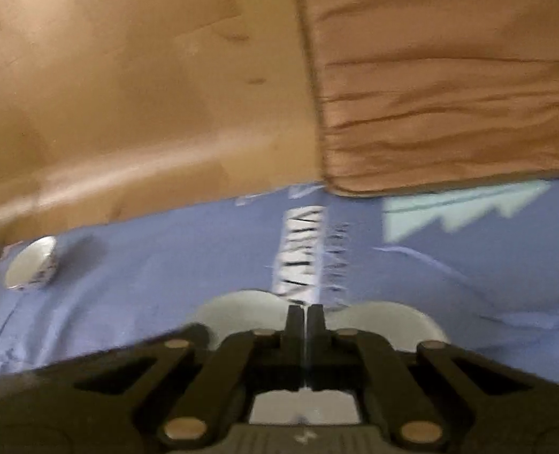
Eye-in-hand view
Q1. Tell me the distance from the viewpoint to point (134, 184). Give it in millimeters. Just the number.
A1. 503

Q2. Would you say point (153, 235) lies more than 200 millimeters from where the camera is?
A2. yes

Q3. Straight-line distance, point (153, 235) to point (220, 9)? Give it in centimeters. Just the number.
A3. 25.1

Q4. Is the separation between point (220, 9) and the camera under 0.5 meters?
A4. yes

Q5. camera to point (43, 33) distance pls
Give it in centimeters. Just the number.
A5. 38.3

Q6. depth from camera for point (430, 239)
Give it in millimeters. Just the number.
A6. 281

